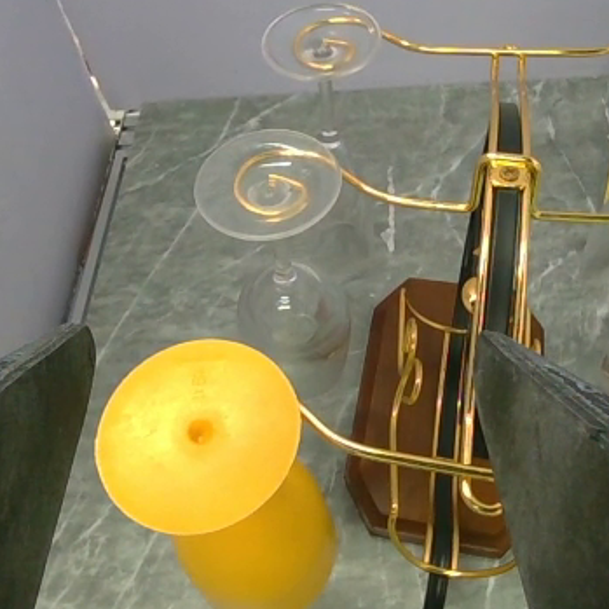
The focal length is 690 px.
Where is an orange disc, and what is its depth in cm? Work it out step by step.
Position in the image: (198, 435)
Edge pixels: (124, 511), (272, 363)
Apparent span = √((272 - 124)² + (511 - 363)²) = 209 px
Real span ≈ 7.3 cm
Depth = focal length · real span / apparent span = 690 · 7.3 / 209 = 24.1 cm
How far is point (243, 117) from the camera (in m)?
0.751
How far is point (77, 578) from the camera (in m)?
0.491
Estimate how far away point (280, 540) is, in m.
0.302
